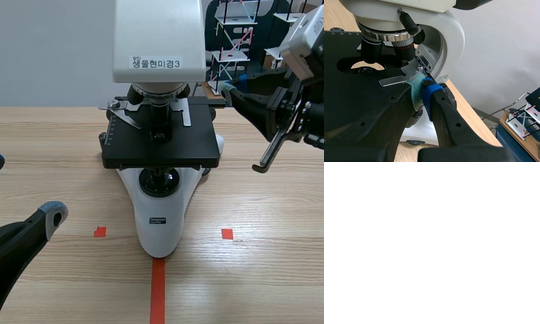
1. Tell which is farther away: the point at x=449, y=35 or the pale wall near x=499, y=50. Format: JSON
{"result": "pale wall near x=499, y=50"}
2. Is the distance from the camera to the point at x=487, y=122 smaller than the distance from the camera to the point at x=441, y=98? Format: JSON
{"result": false}
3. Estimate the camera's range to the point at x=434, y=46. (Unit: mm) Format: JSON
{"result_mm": 223}
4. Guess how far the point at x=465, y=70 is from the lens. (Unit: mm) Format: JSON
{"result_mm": 1235}
